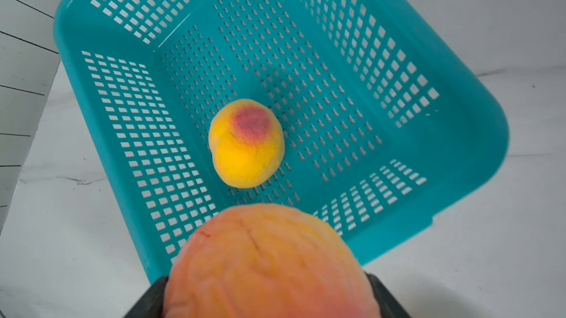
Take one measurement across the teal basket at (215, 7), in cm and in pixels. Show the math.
True size: about 27.8 cm
Edge pixels: (96, 146), (421, 18)
Apparent size = sqrt((421 - 96)^2 + (146 - 18)^2) = 349 px
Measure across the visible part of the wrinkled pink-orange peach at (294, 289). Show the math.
True size: about 5.5 cm
Edge pixels: (165, 289), (371, 289)
Apparent size = 371 - 165 = 206 px
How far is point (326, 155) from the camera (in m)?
0.27
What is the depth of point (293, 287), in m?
0.06
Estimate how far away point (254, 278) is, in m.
0.07
